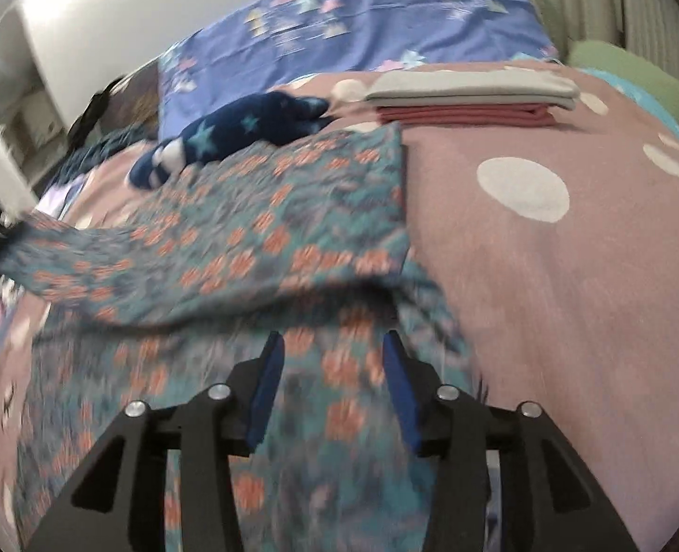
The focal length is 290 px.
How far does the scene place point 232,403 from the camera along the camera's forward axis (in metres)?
0.07

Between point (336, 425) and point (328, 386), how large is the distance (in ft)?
0.06

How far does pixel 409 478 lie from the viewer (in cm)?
8.9

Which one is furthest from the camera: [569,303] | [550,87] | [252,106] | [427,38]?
[427,38]

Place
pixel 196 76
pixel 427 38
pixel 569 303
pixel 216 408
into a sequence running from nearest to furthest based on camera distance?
pixel 216 408 < pixel 569 303 < pixel 427 38 < pixel 196 76

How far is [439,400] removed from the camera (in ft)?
0.24

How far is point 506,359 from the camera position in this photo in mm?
104

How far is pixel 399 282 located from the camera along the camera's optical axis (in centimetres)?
13.4

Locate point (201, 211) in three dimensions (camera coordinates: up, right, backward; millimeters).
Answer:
(62, -136, -256)

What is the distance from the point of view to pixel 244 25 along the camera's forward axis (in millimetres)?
702

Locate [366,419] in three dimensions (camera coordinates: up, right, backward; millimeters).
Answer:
(-59, 11, -108)

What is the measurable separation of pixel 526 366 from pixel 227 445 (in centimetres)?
11.3

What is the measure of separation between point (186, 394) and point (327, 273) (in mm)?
106

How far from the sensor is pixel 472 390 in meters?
0.10

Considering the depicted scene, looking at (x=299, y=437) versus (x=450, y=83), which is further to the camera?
(x=450, y=83)

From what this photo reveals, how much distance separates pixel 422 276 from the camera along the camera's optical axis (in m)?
0.13

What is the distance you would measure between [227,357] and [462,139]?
23.9 cm

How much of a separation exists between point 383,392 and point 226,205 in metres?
0.22

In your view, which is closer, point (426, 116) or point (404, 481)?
point (404, 481)

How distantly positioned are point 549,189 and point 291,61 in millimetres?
939

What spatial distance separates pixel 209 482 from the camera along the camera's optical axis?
47mm

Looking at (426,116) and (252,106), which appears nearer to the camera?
(426,116)

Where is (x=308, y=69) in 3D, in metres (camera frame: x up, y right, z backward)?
(0.667, -0.097, -0.760)
